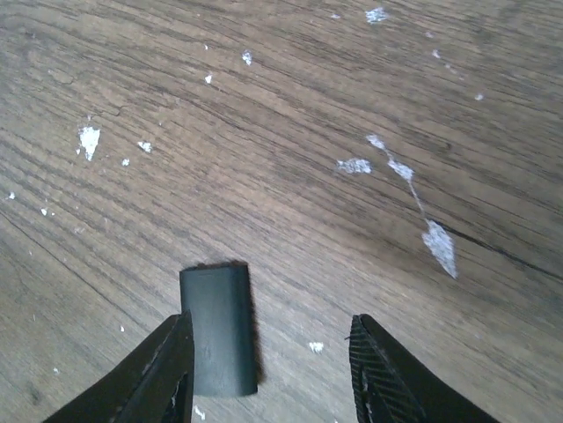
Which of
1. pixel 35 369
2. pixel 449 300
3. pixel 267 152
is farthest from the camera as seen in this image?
pixel 35 369

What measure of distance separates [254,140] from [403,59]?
0.076 metres

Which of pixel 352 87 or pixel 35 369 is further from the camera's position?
pixel 35 369

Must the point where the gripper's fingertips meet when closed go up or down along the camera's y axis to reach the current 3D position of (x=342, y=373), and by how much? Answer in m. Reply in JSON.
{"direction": "down", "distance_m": 0.039}

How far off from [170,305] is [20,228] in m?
0.129

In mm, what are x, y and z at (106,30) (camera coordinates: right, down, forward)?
(-104, -109, 204)

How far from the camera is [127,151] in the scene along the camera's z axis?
19.9 cm

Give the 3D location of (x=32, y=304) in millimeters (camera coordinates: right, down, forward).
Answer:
(-164, 62, 226)

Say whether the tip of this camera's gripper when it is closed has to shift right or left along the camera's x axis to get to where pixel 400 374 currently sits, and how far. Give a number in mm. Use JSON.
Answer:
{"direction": "right", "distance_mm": 20}

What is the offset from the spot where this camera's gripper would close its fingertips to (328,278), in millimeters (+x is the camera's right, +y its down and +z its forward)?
(21, -3, 63)

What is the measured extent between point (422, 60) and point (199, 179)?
119mm

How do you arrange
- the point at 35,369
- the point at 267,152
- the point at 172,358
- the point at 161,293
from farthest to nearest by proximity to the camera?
1. the point at 35,369
2. the point at 161,293
3. the point at 267,152
4. the point at 172,358

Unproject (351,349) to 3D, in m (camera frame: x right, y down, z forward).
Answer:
(0.020, 0.038, 0.094)

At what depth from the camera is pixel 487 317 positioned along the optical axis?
136 millimetres

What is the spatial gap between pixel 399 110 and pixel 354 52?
0.112 feet

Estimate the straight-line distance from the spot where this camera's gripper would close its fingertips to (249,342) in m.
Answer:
0.078

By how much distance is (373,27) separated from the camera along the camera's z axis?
0.497 feet

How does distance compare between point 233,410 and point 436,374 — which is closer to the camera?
point 436,374

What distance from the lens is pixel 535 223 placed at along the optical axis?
131mm

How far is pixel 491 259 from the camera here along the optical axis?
0.136m

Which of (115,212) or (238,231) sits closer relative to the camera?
(238,231)

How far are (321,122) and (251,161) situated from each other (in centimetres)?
3.9

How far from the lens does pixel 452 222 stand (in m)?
0.141

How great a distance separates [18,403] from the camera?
0.231m

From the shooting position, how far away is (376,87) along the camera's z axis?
0.151 m

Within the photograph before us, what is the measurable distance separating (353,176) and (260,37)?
8.4cm

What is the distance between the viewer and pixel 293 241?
0.164 meters
